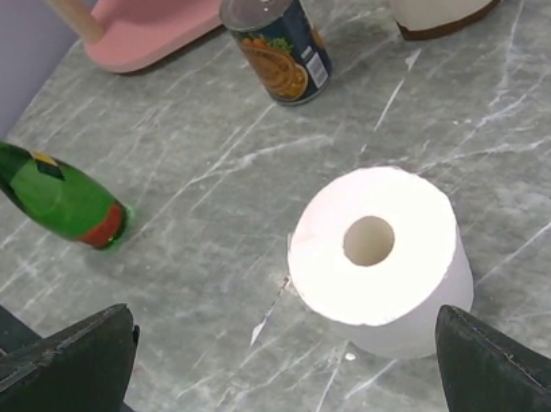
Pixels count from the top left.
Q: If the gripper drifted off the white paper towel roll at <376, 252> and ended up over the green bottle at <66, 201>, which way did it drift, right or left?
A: left
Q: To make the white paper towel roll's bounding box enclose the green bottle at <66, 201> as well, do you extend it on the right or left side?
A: left
